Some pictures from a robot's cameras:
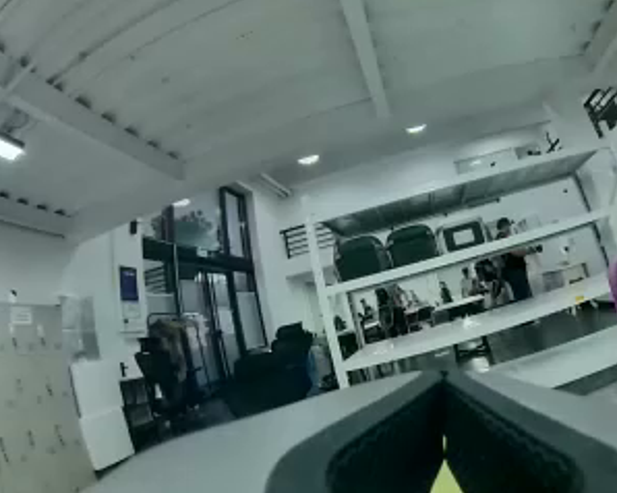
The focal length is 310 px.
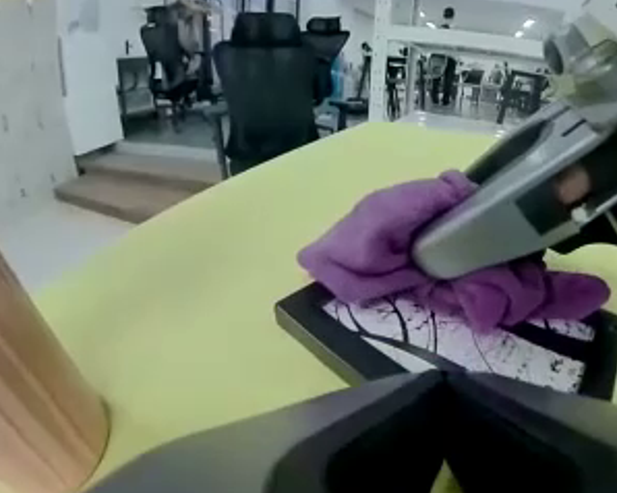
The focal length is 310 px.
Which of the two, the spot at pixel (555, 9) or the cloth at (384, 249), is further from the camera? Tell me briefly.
The farther one is the spot at pixel (555, 9).
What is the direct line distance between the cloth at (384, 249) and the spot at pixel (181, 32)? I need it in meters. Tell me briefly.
It comes to 4.65 m.
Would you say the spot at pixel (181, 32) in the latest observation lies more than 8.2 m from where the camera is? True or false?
false
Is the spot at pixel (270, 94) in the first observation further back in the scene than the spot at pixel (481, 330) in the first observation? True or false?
true
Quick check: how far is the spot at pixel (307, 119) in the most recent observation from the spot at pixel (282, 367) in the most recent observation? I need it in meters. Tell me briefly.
I get 1.66 m.
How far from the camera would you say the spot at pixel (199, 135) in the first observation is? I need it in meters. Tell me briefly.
Roughly 2.71 m.
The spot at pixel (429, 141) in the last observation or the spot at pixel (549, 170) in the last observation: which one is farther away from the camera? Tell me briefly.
Farther: the spot at pixel (429, 141) in the last observation
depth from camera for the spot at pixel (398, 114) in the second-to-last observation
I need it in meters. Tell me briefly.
Close to 2.39 m.
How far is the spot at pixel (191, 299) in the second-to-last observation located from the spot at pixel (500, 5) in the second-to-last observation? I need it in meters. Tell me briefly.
Around 6.24 m, point to point.
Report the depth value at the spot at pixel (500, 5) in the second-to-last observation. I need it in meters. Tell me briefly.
1.43 m from the camera.
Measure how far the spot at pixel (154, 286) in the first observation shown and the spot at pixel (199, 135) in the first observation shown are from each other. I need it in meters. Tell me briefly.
3.39 m or so.
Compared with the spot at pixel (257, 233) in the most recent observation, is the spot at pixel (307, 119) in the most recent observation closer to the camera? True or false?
false
